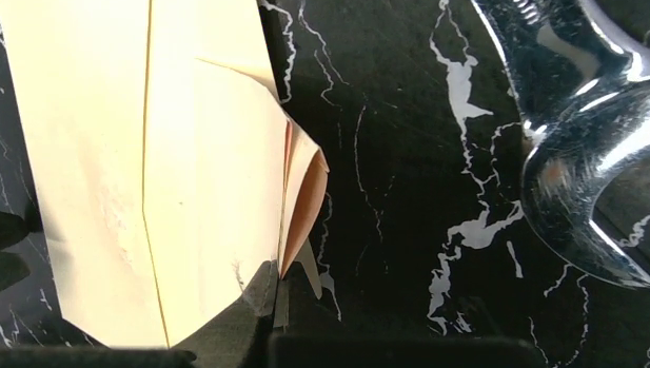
Q: What depth would a depth sensor at the camera report for the spot at [291, 41]? Give it in centimetres. Just the number.
A: 13.5
Q: What's the depth to the spot at [111, 116]? Give it in centimetres. Just the number.
A: 18.1
Q: i need the depth for the spot at [411, 293]
Give it in centimetres. Just the number.
A: 14.6
Q: what is distance of the spot at [0, 39] to the camera
Give it in centimetres. Just the number.
A: 20.1
Q: What distance separates the spot at [0, 39] from the spot at [291, 41]? Give it in centimetres. Just the number.
A: 15.2
Q: Give me the range from the camera to the spot at [512, 128]. Give it in centimetres. Just the number.
A: 11.6
Q: What's the range from the camera to the spot at [419, 148]? Give it in centimetres. Just the number.
A: 12.9
Q: Let me know whether the spot at [243, 59] is farther from the camera than 26 cm. Write 1 for yes and 0 for no.
A: 0
